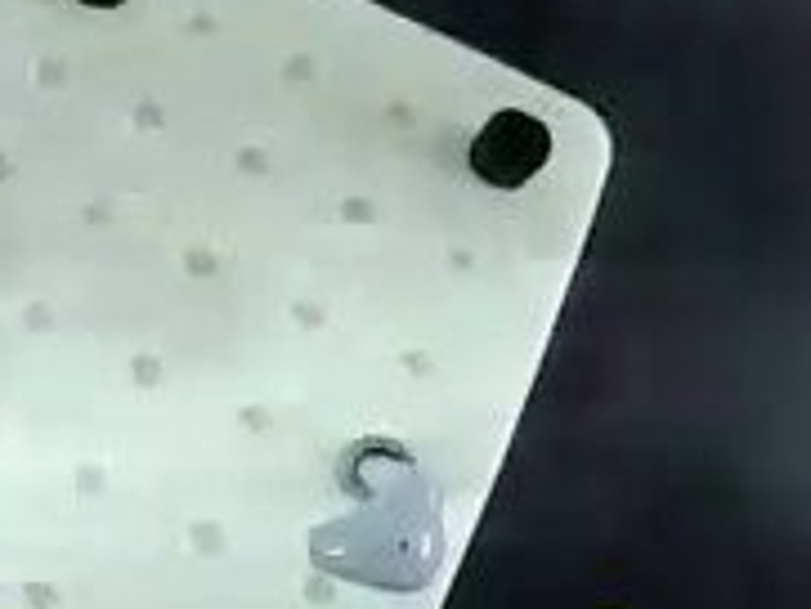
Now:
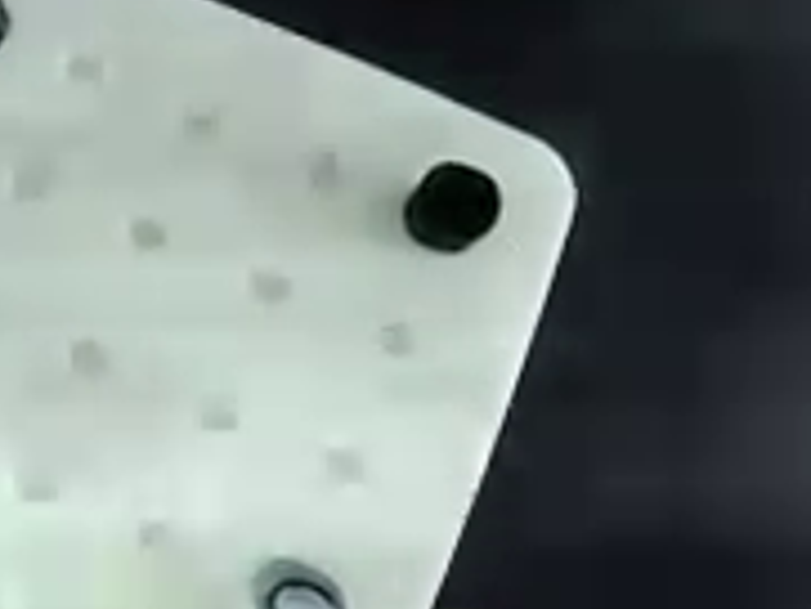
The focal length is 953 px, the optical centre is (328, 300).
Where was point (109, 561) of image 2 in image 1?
[210, 438]
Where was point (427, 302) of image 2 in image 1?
[489, 228]
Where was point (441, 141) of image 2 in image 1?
[501, 96]
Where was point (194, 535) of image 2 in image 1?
[286, 416]
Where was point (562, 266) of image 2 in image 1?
[602, 206]
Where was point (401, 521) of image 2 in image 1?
[466, 409]
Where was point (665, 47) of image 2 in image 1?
[691, 32]
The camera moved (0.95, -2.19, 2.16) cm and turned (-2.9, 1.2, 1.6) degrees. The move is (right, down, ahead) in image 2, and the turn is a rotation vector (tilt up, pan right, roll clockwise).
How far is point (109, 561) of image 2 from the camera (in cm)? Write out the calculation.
Same point in image 1: (210, 438)
Lens distortion: too large to triangulate
Depth by eye ≈ 12.9 cm
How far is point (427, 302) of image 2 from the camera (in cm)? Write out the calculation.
Same point in image 1: (489, 228)
Lens distortion: small
With the camera's turn undone = (489, 228) rotated by (2.9, -1.2, -1.6) degrees = (467, 175)
Parallax in y = 175 - 302 = -127 px
Pixels from centre = 175 - 300 = -125 px
Depth = (focal length * move down - pixels from centre * move ahead) / parallax = (953 * (-2.19) - (-125) * 2.16) / (-127) = (-2087.07 - (-270)) / (-127) = -1817.07 / (-127) = 14.3 cm
